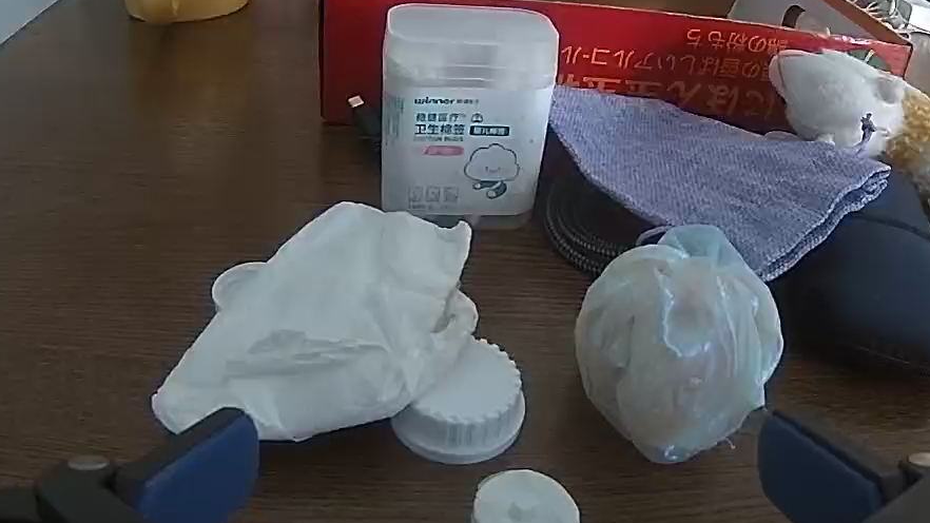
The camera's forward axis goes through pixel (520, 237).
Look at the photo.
Q: Locate the tissue in 3D relative to the camera. Output x, y, z in inches, where the axes are x right, y down, z forward.
A: (-2.1, 1.2, 8.8)
